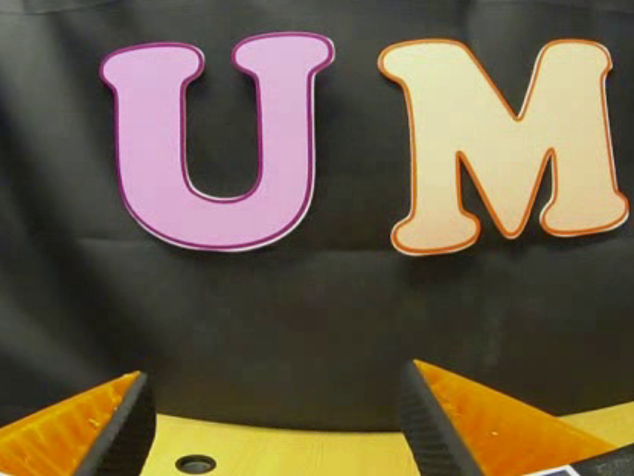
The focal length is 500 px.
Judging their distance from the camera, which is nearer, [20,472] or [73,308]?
[20,472]

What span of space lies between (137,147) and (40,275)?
255 mm

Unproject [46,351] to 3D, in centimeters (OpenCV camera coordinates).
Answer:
(-38.6, 20.5, 62.1)

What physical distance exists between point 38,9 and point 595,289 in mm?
925

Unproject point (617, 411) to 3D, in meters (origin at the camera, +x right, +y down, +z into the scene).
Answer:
(0.446, 0.312, 0.586)

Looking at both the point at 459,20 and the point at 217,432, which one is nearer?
the point at 459,20

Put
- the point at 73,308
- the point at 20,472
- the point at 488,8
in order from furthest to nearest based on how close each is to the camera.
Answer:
the point at 73,308
the point at 488,8
the point at 20,472

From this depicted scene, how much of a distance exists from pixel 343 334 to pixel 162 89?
43.5 cm

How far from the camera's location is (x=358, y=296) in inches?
24.48

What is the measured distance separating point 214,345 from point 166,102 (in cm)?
37.6

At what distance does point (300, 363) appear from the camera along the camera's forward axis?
25.52 inches

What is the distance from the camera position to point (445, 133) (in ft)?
1.89

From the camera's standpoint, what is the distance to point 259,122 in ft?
1.90

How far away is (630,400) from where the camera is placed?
604 millimetres

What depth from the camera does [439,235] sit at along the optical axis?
1.965 feet

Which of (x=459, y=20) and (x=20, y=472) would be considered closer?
(x=20, y=472)

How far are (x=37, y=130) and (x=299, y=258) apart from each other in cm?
41.1

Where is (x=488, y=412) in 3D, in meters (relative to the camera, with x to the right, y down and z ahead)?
(0.046, 0.054, 0.118)

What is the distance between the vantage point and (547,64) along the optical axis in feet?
1.79

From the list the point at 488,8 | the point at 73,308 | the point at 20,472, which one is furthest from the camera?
the point at 73,308

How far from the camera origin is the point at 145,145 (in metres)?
0.59

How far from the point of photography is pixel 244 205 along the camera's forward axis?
602 millimetres

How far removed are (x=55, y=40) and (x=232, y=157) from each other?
0.34 m
